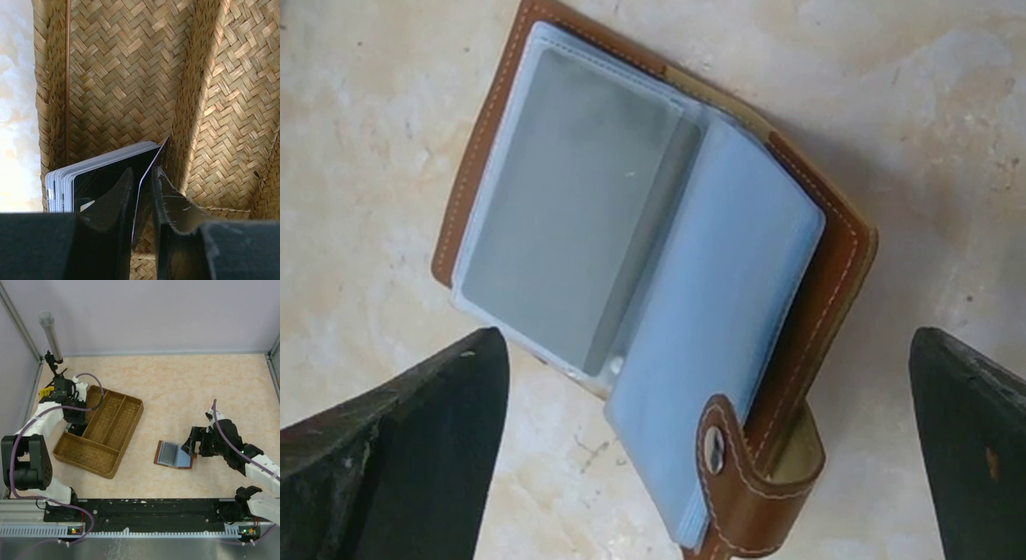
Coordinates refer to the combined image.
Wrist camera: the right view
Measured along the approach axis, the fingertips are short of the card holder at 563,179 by 0.08 m.
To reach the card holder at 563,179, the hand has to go left.
